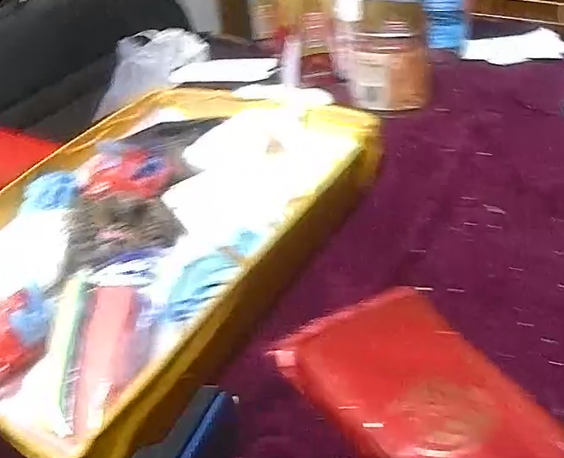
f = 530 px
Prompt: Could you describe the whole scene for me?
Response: A blurry view shows a table covered in dark purple fabric, with a yellow-edged open container full of mixed small items on the left. A shiny red object lies at the lower right, and a jar stands near the back. A pale plastic bag and some white pieces are also towards the back.

Prompt: What's the distance to the surface at (116, 207) from the camera position?
Response: 31.6 centimetres

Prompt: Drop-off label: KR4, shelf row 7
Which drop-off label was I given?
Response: KR4

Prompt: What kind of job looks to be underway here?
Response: Possibly sorting or packing small items

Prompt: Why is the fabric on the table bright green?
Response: The fabric on the table isn't green; it's a dark purple.

